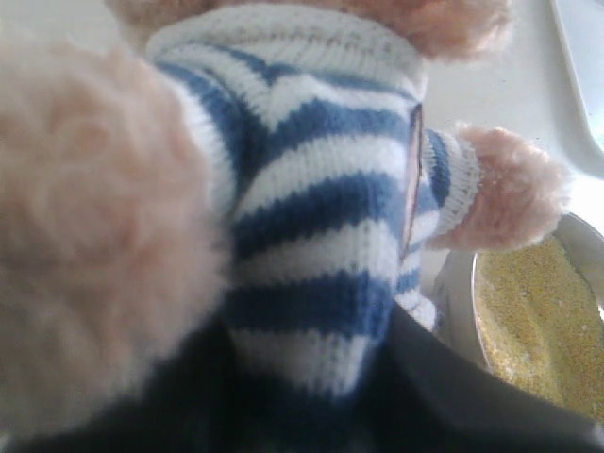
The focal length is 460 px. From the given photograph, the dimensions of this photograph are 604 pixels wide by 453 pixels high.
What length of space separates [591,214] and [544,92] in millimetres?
120

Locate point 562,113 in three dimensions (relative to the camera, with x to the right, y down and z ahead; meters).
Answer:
(0.239, -0.084, 0.427)

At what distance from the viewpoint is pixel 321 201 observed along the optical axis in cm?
6.3

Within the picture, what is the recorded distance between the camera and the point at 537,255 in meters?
0.277

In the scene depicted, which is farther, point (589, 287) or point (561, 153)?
point (561, 153)

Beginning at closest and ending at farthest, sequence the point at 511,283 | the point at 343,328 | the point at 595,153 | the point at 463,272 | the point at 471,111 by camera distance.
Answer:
the point at 343,328, the point at 463,272, the point at 511,283, the point at 471,111, the point at 595,153

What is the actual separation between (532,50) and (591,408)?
33.3 cm

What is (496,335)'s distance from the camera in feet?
0.782

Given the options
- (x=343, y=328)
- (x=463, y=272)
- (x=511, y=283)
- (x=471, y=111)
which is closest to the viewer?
(x=343, y=328)

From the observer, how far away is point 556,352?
0.256 m

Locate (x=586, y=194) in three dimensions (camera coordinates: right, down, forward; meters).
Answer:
(0.240, -0.009, 0.393)

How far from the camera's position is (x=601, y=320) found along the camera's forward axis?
0.908ft

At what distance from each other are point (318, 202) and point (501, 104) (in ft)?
1.251

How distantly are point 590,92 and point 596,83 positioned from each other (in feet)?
0.074

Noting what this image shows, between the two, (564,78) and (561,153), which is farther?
(564,78)

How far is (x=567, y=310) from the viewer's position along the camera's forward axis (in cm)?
27.2

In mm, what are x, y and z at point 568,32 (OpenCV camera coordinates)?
(284, -183, 496)

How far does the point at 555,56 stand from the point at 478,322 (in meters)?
0.364

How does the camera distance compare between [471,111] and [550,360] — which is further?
[471,111]

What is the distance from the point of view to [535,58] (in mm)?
447

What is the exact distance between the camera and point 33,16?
0.255 m

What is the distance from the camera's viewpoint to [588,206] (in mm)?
388

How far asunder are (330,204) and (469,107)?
0.349 m
